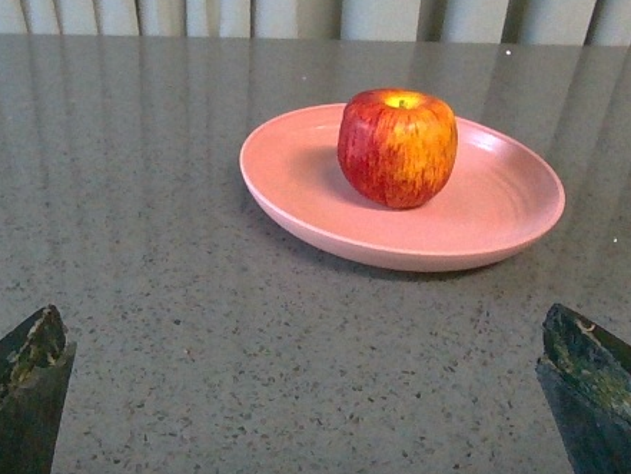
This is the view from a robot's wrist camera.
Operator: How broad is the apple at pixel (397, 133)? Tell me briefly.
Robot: That'd be about 0.068 m.
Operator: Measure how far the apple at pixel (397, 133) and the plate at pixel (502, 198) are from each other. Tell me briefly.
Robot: roughly 0.095 m
